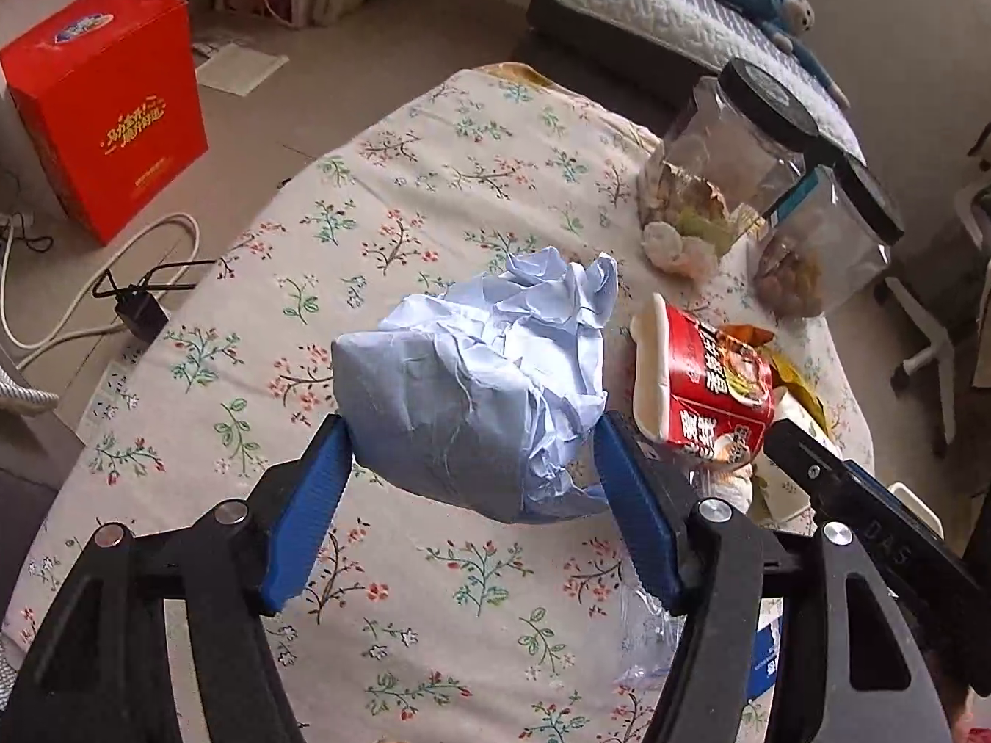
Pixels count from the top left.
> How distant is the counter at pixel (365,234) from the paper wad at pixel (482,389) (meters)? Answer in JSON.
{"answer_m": 0.233}
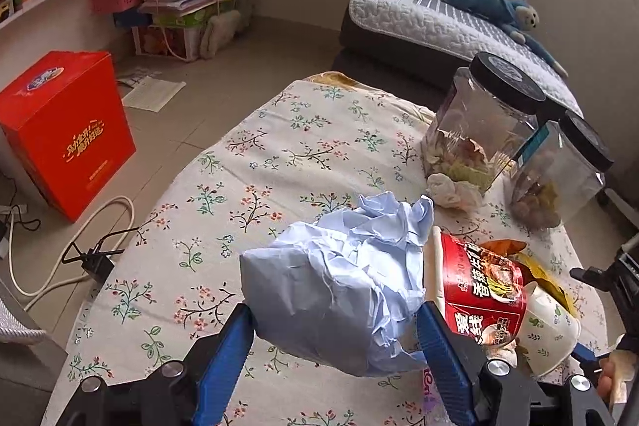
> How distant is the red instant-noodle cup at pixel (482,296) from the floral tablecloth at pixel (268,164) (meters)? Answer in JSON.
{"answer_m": 0.256}
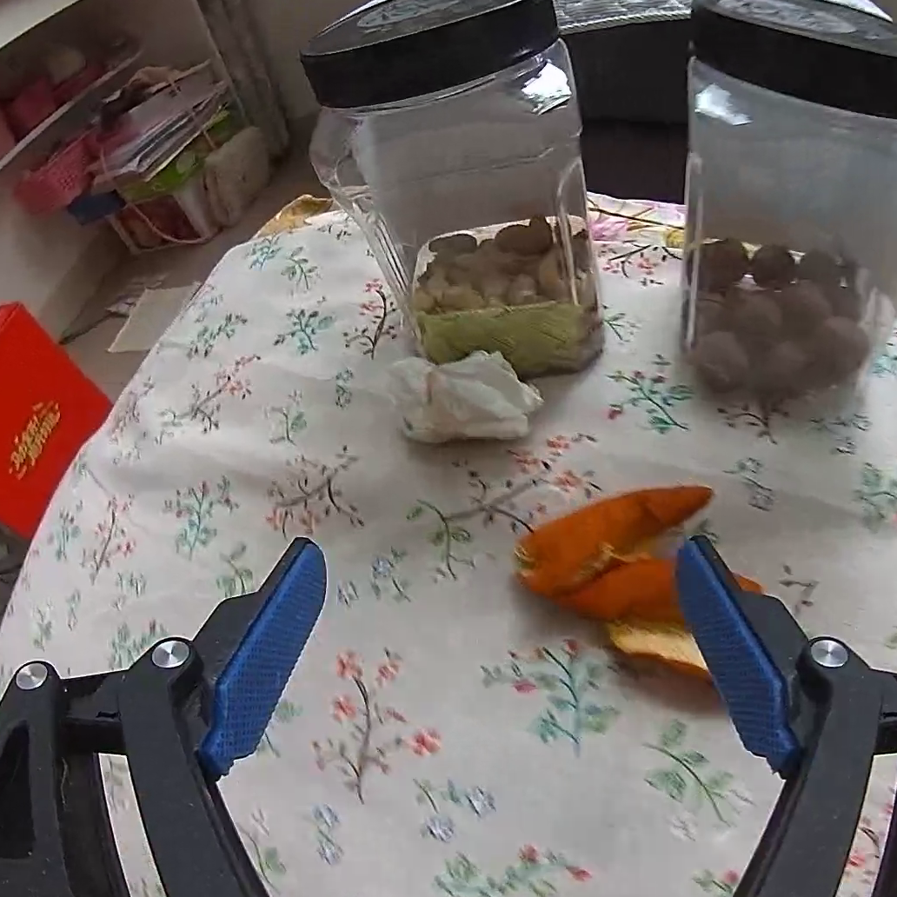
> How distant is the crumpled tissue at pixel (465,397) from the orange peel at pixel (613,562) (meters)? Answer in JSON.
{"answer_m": 0.085}
